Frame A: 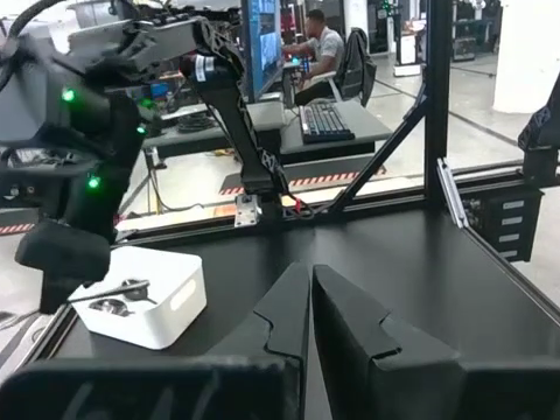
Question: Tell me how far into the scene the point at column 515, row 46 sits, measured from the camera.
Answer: 146.5 inches.

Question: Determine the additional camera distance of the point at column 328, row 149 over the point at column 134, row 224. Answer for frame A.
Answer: 8.8 inches.

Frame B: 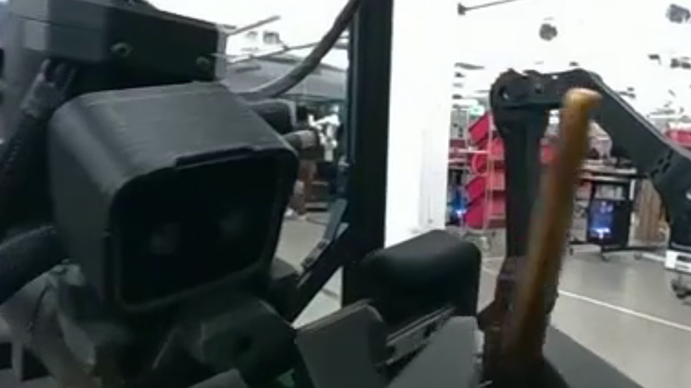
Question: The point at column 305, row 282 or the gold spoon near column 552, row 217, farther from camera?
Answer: The point at column 305, row 282.

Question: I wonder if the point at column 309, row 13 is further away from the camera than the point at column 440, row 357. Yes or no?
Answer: Yes.

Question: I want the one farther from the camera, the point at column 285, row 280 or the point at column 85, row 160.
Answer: The point at column 285, row 280.

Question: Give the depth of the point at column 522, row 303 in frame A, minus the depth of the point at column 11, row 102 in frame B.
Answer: 12.8 inches.

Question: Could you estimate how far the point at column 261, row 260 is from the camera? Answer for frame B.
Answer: 6.8 inches.

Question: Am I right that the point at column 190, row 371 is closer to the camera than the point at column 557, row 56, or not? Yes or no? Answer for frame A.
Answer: Yes.

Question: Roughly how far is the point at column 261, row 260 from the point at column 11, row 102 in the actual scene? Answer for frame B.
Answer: 3.9 inches.

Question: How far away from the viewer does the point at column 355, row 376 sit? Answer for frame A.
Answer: 2.6 inches.

